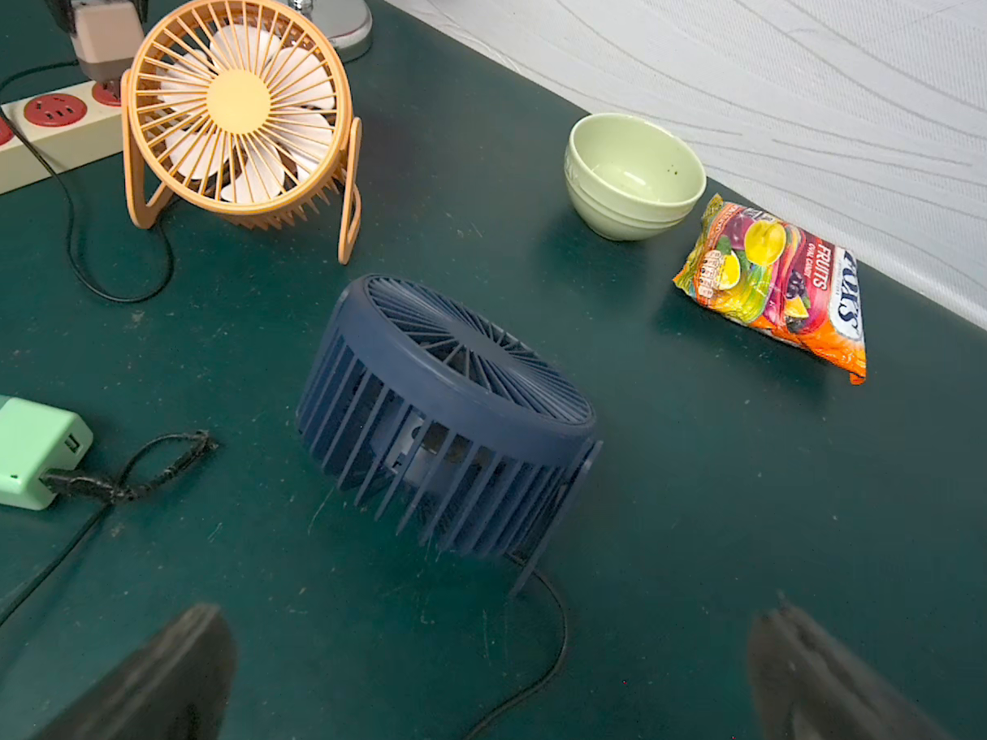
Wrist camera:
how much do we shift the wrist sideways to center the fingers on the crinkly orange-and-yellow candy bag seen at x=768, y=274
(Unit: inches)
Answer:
Right by 8.7in
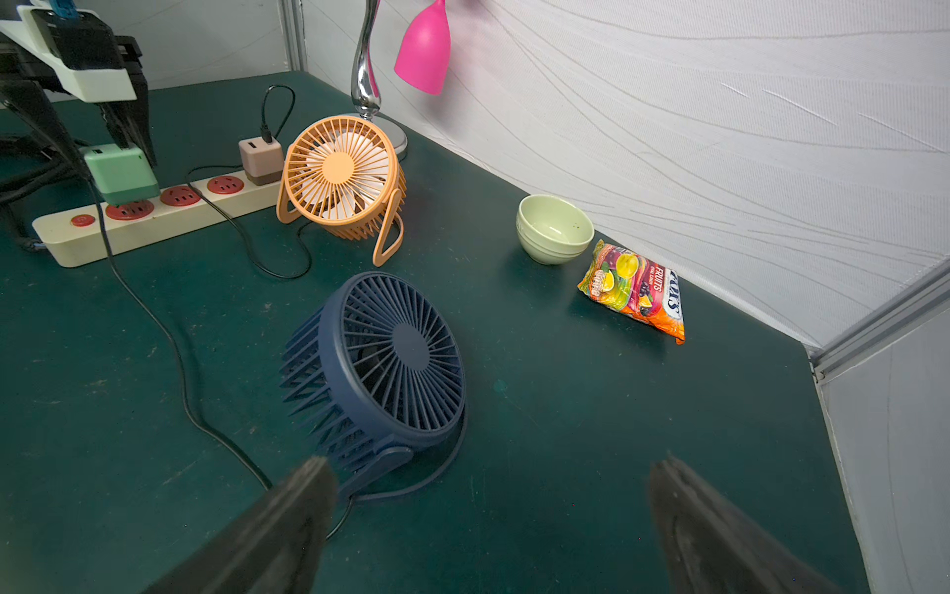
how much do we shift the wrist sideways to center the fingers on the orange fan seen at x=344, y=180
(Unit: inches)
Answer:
Left by 6.7in
